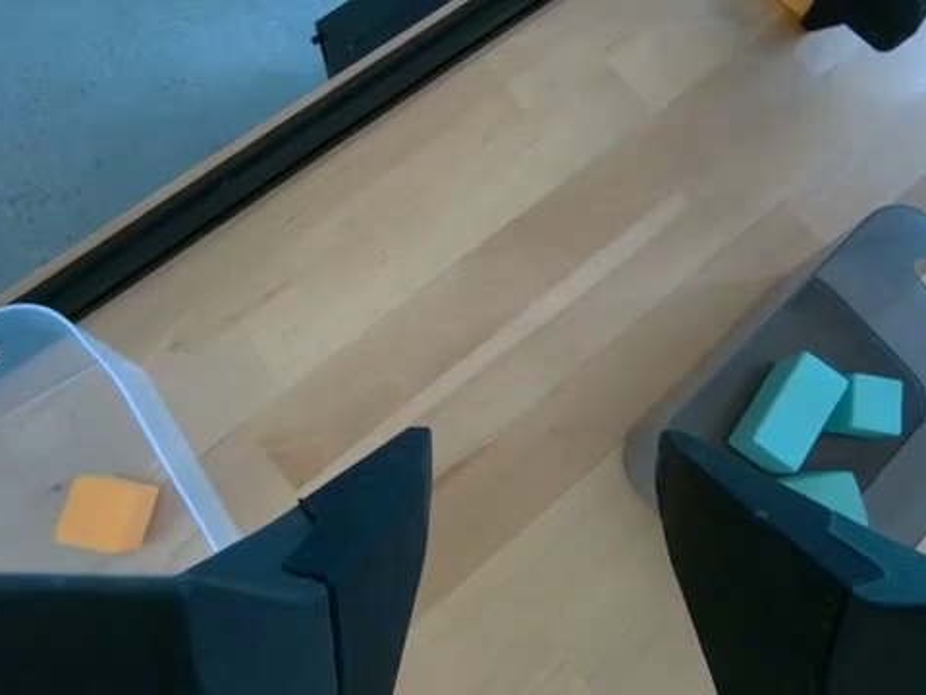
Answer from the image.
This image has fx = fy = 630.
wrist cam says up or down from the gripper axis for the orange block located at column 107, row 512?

down

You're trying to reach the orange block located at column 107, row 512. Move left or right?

left

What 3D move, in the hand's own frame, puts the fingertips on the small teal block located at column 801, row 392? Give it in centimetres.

right: 16.3, then down: 8.2, then forward: 22.0

